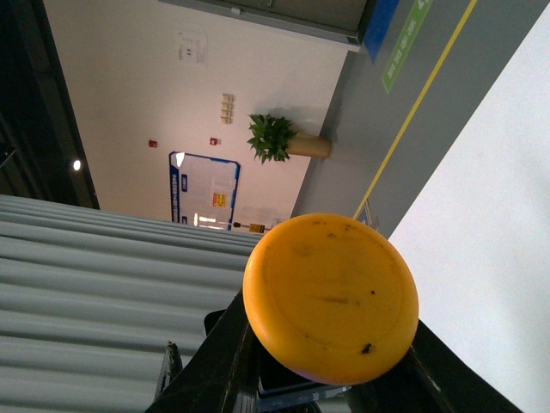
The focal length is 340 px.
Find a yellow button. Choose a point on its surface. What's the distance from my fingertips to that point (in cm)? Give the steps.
Where the fingertips would meet: pixel (302, 287), depth ~ 10.0 cm
Yellow button: pixel (329, 290), depth ~ 6.7 cm
Forward = object depth - fingertip depth = 6.7 - 10.0 = -3.3 cm
Right of the fingertips ~ 0.3 cm
Down from the fingertips ~ -0.7 cm
Distance = sqrt(forward**2 + right**2 + down**2) = sqrt((-3.3)**2 + 0.3**2 + (-0.7)**2) = 3.4 cm
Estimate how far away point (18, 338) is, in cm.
158.7
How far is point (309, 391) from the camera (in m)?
0.086
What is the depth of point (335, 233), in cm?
7.3
